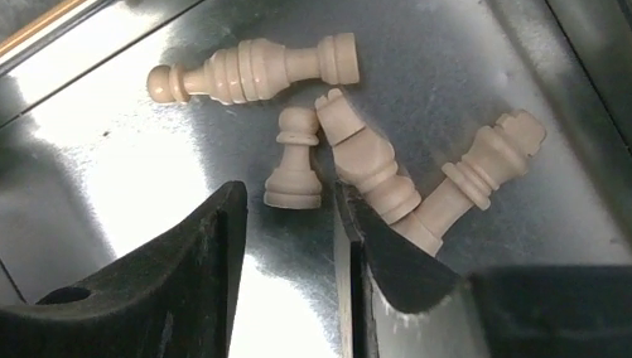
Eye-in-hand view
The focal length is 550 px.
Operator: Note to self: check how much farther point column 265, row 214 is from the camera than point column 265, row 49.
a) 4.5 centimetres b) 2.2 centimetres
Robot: b) 2.2 centimetres
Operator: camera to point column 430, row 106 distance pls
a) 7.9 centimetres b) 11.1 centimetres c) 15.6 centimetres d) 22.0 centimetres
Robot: c) 15.6 centimetres
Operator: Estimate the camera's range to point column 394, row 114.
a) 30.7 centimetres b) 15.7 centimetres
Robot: b) 15.7 centimetres
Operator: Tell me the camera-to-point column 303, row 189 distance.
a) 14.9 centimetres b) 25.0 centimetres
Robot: a) 14.9 centimetres
